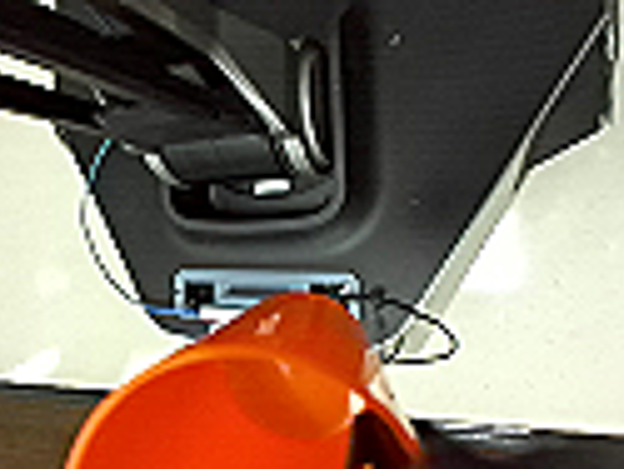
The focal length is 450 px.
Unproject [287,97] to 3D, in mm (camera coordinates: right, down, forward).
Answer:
(-20, -111, 366)

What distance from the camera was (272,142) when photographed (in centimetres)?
38.5

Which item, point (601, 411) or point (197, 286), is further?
point (601, 411)

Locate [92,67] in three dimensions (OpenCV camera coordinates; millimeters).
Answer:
(-107, -82, 222)

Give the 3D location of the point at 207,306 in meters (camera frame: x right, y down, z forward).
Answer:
(-0.113, 0.078, 0.489)

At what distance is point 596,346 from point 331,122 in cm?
55.2

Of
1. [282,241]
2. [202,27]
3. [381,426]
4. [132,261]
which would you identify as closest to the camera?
[381,426]

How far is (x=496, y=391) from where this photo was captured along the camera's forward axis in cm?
72.5

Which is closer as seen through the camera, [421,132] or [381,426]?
[381,426]

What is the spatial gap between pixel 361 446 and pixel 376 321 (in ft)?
1.00

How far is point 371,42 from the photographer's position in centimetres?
43.3

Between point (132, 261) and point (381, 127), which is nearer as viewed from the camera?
point (381, 127)

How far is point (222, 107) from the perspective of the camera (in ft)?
1.06

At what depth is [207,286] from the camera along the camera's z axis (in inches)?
20.30

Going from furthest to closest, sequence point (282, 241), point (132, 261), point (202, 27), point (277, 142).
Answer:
point (132, 261), point (282, 241), point (277, 142), point (202, 27)

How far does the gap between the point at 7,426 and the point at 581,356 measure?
1402 millimetres

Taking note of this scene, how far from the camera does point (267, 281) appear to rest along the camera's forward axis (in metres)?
0.47

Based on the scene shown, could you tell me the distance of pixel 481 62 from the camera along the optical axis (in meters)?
0.40

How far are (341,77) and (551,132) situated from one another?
20.3cm

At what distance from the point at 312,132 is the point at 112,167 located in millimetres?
320

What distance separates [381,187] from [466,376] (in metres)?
0.46

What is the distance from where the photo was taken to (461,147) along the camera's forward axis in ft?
1.32

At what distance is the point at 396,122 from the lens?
0.42 metres
